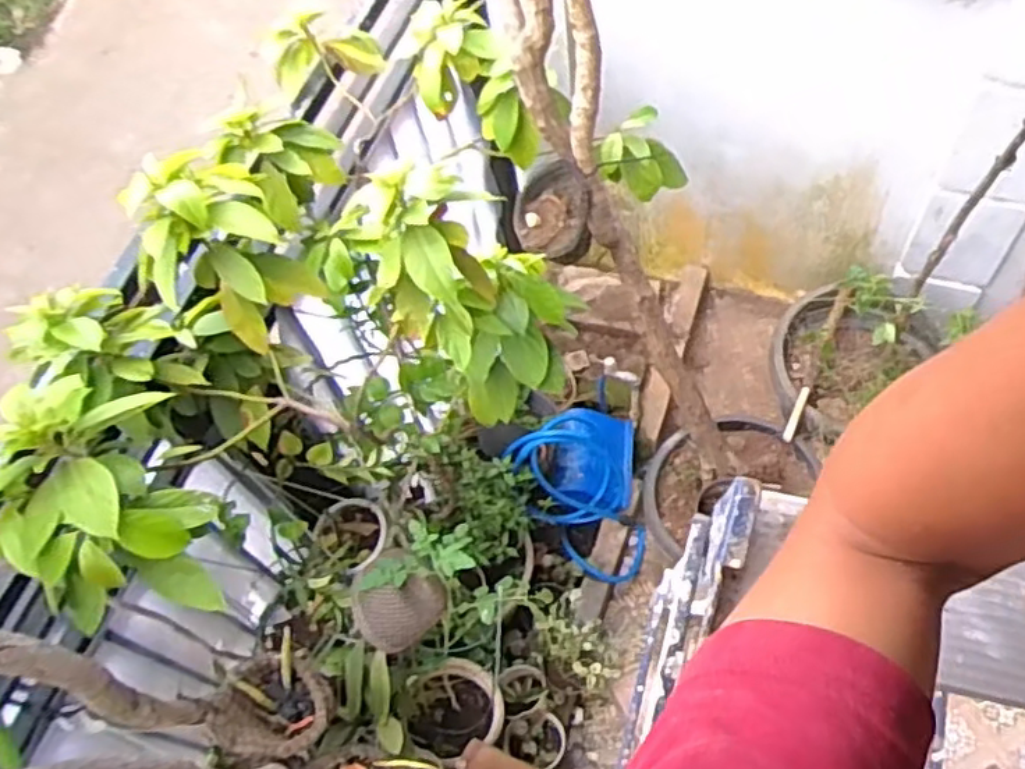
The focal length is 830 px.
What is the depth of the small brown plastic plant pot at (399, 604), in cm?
149.5
